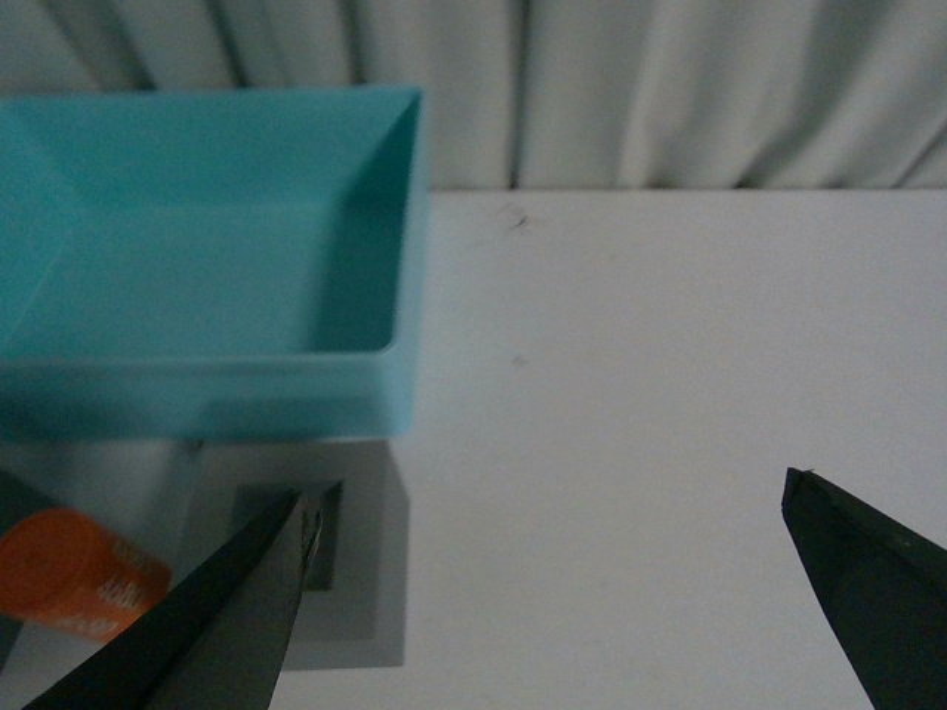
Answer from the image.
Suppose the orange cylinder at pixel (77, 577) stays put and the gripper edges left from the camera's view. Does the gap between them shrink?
yes
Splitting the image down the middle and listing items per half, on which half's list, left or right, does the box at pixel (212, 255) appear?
left
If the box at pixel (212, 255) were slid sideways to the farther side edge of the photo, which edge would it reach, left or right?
right
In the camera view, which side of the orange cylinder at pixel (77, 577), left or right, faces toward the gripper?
right
